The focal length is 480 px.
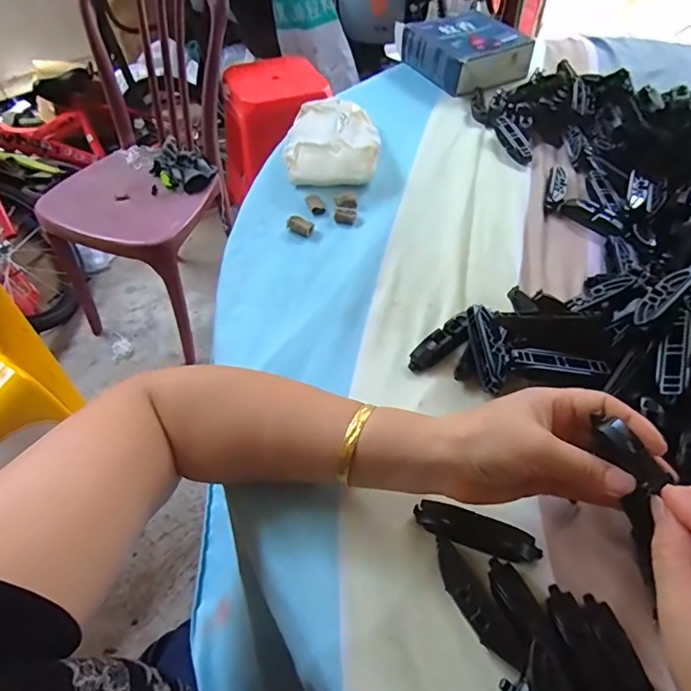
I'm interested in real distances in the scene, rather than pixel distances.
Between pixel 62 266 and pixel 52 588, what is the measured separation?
1.59 meters

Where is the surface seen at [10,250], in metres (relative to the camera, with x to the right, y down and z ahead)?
(-1.031, -0.291, 1.472)

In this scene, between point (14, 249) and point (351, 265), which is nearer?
point (351, 265)

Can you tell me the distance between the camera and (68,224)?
3.892 feet

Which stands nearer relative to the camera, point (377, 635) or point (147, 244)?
point (377, 635)

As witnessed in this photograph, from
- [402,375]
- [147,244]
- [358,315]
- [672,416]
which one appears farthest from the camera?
[147,244]

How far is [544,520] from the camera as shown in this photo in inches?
12.68

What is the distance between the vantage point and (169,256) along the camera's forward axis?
1.17m

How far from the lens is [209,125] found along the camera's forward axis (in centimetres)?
119.1

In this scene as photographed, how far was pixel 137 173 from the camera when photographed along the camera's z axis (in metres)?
1.29

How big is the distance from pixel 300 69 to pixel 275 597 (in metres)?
1.62

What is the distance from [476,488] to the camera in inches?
10.87

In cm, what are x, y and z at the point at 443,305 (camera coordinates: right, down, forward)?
(9.0, -3.7, 44.1)

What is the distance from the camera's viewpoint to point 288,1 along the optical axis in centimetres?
200.6

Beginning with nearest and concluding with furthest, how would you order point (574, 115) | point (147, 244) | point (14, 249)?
point (574, 115) < point (147, 244) < point (14, 249)

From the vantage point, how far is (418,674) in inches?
10.60

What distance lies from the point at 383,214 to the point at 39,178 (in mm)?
2117

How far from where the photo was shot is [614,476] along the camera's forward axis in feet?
0.85

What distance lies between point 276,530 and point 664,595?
8.85 inches

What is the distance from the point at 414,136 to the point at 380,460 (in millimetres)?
492

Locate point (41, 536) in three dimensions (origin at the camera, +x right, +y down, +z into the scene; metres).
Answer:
(-0.150, 0.094, 0.236)

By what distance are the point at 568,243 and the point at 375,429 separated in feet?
1.13

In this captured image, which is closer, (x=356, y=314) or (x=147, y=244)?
(x=356, y=314)
